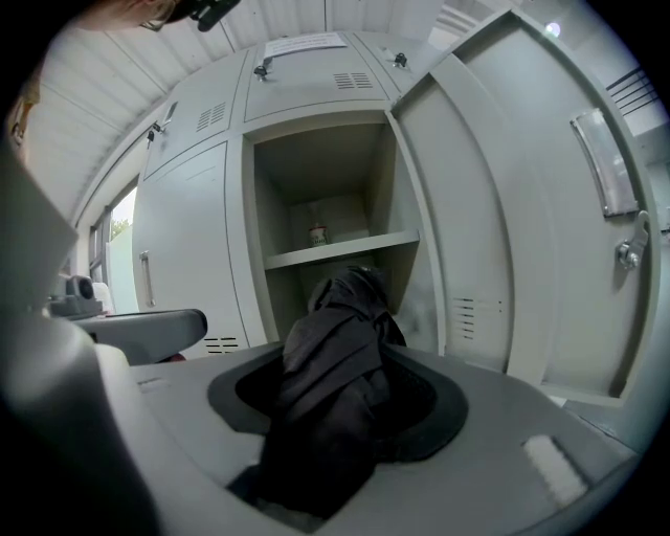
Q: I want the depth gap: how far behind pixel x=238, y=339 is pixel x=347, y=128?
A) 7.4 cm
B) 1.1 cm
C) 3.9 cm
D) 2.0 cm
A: C)
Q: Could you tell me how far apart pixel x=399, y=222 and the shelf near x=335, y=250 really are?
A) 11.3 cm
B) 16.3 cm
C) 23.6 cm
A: B)
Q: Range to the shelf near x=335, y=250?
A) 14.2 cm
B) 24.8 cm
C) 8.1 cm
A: B)
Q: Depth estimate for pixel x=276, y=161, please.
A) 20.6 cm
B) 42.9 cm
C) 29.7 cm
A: C)
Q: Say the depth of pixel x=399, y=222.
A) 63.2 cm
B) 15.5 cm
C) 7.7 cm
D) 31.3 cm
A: D)
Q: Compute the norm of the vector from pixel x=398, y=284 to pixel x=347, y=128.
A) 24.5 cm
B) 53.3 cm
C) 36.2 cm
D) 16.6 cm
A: C)
